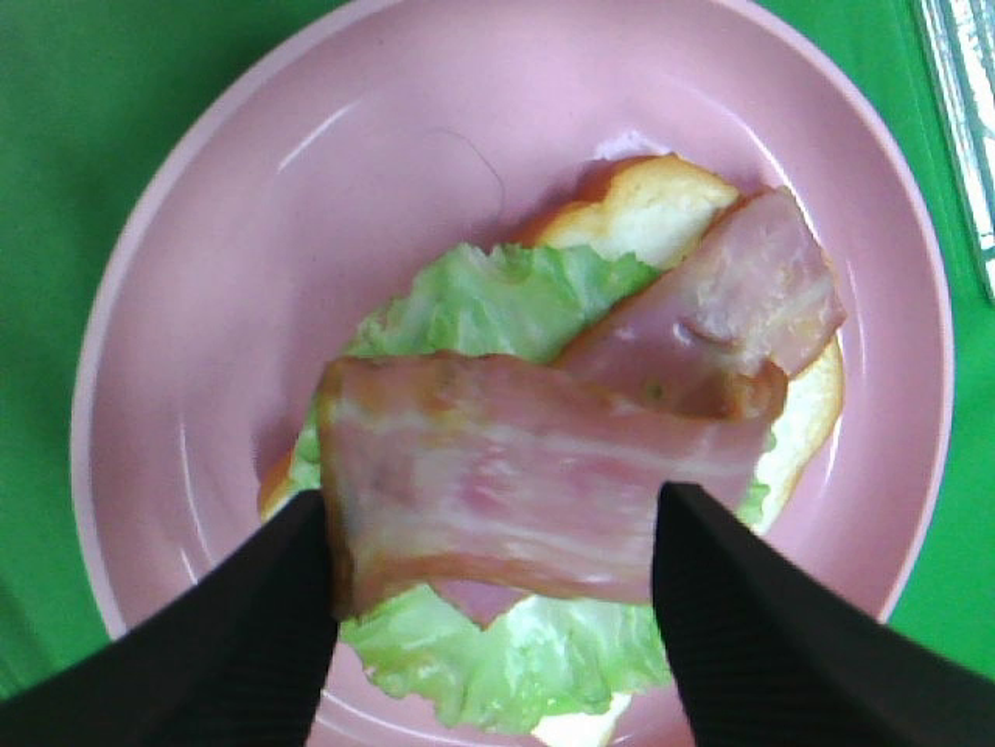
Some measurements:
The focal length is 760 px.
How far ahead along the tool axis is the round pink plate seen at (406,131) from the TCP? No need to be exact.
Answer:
Roughly 0.08 metres.
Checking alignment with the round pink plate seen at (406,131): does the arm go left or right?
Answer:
Left.
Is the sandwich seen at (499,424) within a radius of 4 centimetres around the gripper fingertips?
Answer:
Yes.
